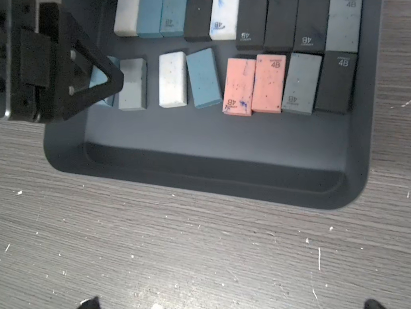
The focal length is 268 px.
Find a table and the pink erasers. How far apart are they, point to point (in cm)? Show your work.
Table: pixel (239, 270), depth ≈ 23.4 cm
Pink erasers: pixel (267, 83), depth ≈ 22.6 cm
Gap in the image plane ≈ 15.1 cm
Depth gap = 23.4 - 22.6 = 0.8 cm
Straight-line distance = √(gap in the image plane² + depth gap²) = √(15.1² + 0.8²) = 15.1 cm
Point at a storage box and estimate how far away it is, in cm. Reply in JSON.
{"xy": [218, 170], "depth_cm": 24.3}
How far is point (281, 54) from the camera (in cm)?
23.3
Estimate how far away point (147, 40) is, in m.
0.268
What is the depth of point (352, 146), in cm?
21.5
